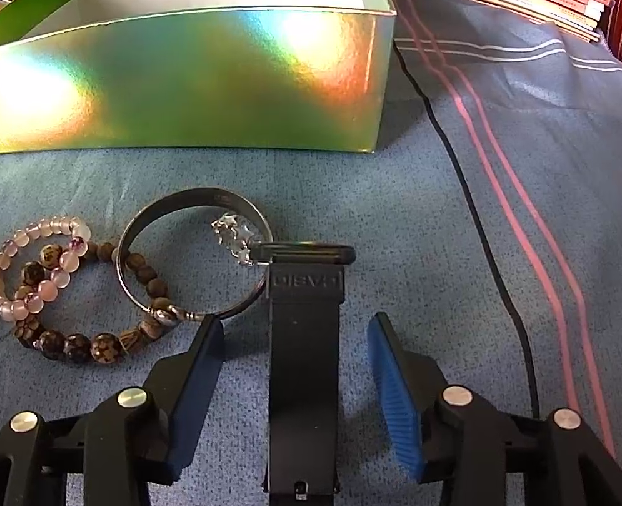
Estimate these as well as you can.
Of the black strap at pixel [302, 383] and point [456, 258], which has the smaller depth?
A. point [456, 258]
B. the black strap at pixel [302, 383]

B

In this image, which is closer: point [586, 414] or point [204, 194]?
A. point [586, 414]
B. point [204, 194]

A

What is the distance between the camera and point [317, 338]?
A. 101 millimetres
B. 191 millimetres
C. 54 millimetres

A

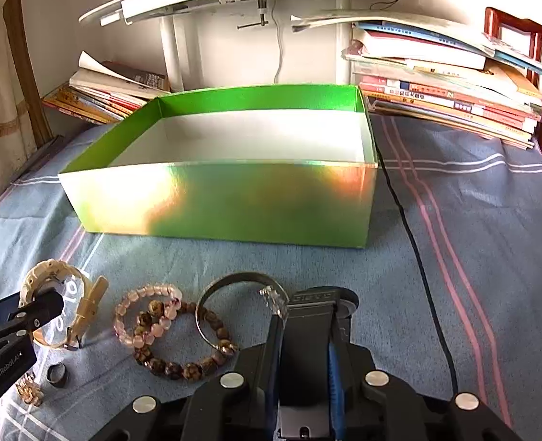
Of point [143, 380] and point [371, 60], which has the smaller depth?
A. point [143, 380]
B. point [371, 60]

A

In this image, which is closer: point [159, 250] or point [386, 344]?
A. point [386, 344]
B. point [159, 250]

A

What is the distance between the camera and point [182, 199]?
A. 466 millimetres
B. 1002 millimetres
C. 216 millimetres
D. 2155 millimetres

C

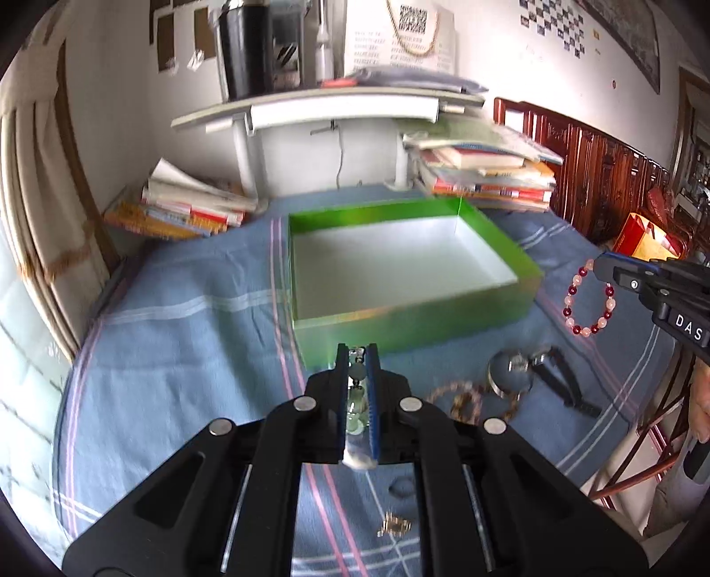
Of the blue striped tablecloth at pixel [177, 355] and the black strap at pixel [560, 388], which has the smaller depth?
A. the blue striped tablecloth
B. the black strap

B

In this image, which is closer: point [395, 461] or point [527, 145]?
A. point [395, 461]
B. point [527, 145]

A

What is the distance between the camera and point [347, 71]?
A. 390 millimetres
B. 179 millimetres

A

